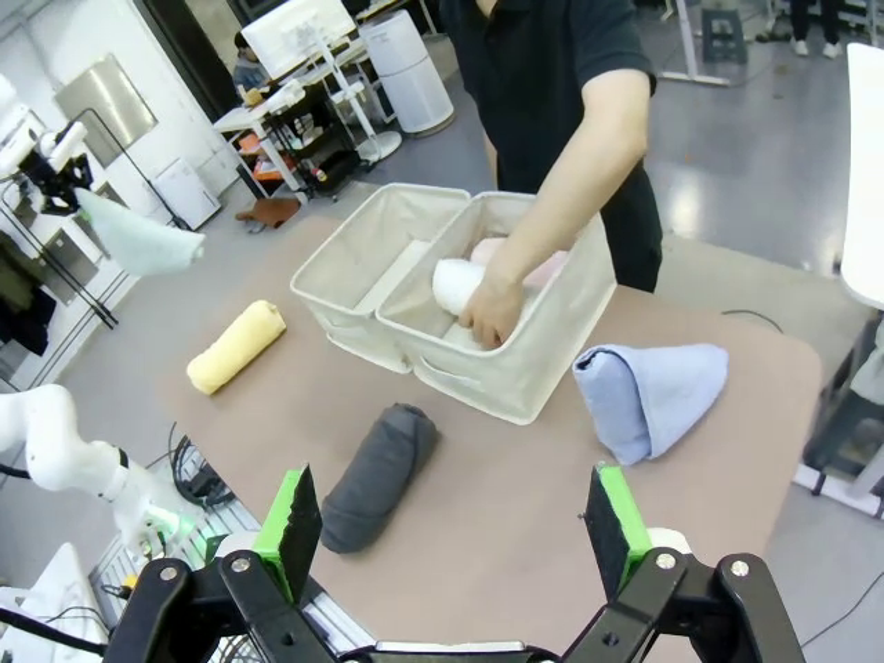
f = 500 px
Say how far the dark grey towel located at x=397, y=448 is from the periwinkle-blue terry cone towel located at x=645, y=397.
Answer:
Roughly 12.1 inches in a straight line.
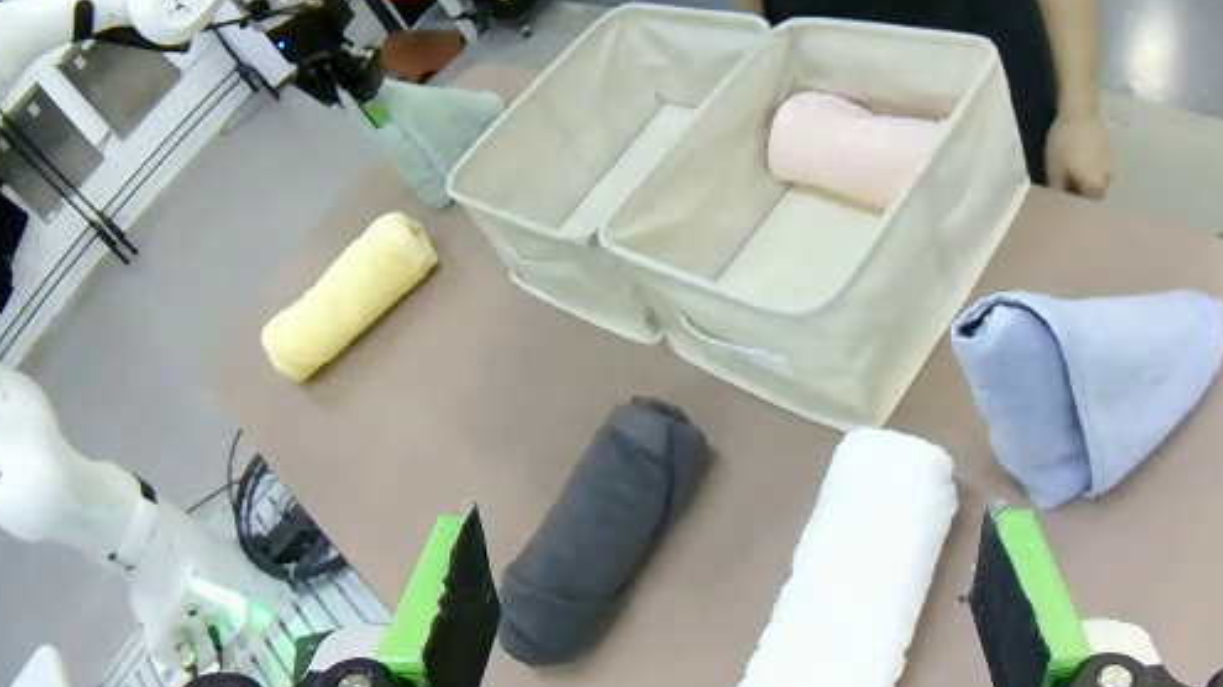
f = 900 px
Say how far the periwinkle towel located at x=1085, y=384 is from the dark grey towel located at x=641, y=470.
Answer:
Roughly 12.1 inches in a straight line.
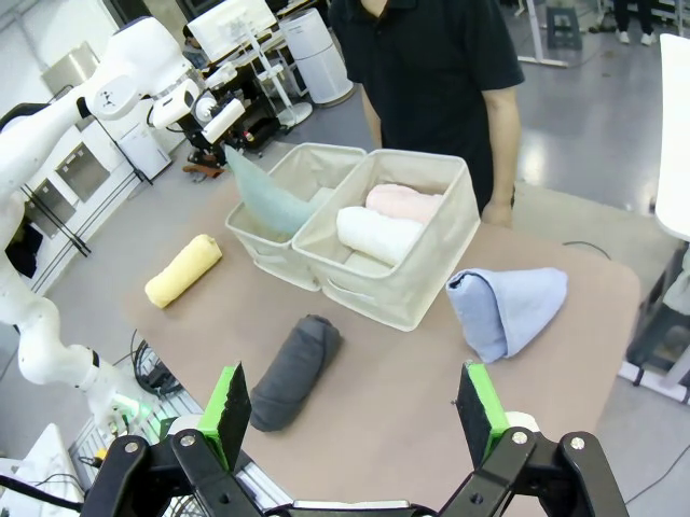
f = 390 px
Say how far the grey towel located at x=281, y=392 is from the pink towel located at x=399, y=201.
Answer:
Roughly 16.0 inches in a straight line.
